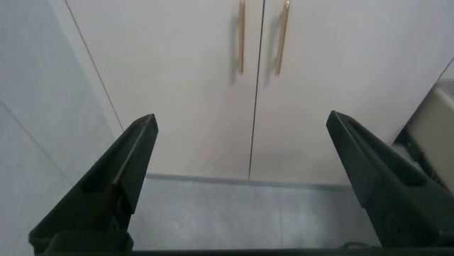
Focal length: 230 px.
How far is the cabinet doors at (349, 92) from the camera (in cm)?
51.7
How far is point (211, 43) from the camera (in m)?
0.478
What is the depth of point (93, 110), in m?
0.603
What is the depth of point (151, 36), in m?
0.480
